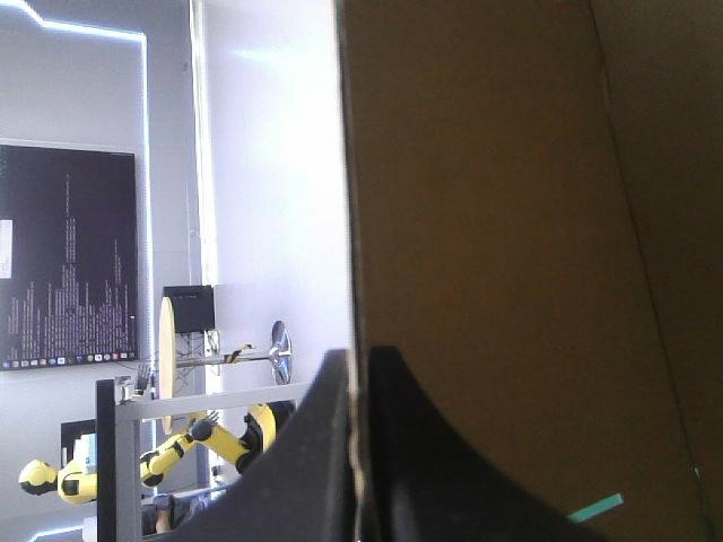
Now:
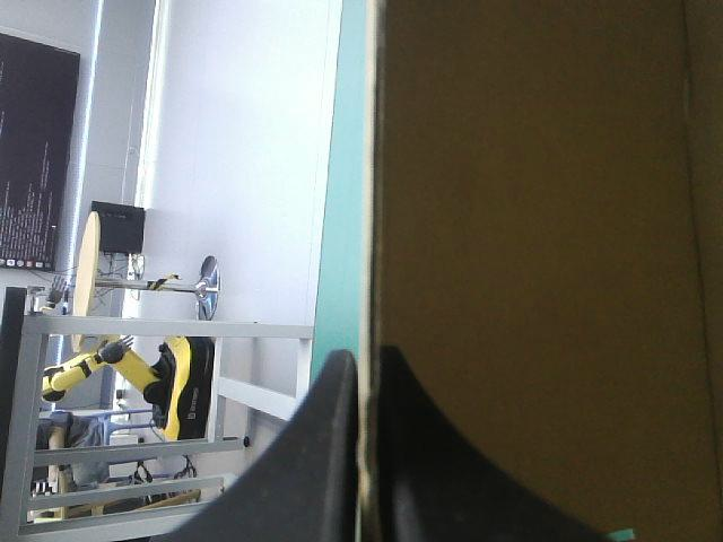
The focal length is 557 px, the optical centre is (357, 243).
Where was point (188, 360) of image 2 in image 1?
[272, 427]
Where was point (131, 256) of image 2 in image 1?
[206, 333]
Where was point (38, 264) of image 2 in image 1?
[123, 355]
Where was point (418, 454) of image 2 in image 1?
on the gripper
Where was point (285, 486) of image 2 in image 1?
on the gripper
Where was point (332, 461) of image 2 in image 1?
on the gripper
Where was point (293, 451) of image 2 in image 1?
on the gripper
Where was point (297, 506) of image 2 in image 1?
on the gripper
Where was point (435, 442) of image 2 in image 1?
on the gripper
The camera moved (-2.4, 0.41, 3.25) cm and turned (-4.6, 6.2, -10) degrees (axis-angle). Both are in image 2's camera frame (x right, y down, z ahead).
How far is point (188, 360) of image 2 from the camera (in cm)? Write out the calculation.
In image 1: (272, 427)
Lens distortion: small
Without the rotation = (272, 427) rotated by (4.6, -6.2, 10) degrees = (185, 360)
Disparity in x = 185 − 188 = -3 px, too small to triangulate
Estimated depth ≈ 231.5 cm
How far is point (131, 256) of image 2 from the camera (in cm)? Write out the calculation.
In image 1: (206, 333)
Lens distortion: small
Without the rotation = (206, 333) rotated by (4.6, -6.2, 10) degrees = (131, 257)
Disparity in y = 257 − 256 = 1 px, too small to triangulate
Estimated depth ≈ 375.1 cm
